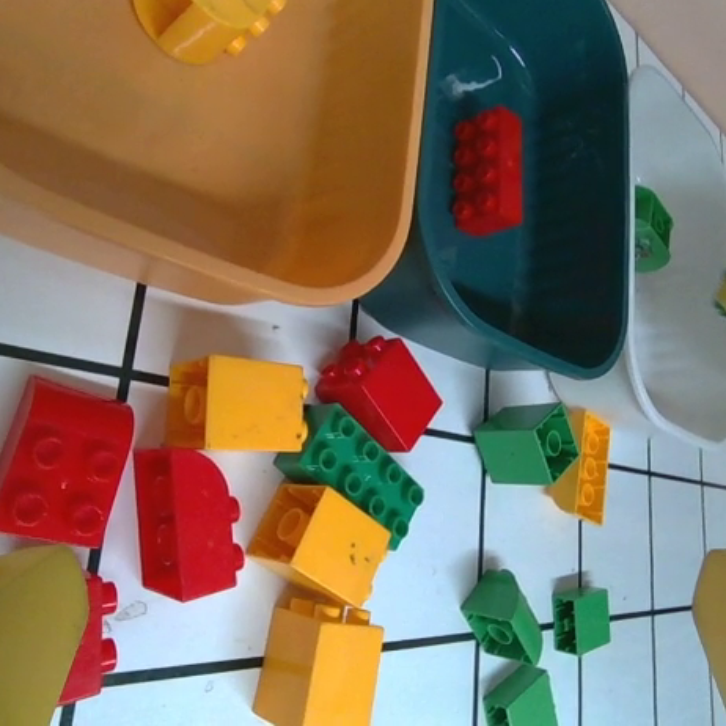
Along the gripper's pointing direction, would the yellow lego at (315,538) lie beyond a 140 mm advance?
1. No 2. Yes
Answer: 1.
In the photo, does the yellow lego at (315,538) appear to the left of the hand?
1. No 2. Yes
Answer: 2.
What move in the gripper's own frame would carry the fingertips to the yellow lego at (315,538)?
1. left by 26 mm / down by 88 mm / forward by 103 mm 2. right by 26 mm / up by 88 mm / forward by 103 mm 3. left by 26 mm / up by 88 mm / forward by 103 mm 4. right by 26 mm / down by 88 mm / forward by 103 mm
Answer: 1.
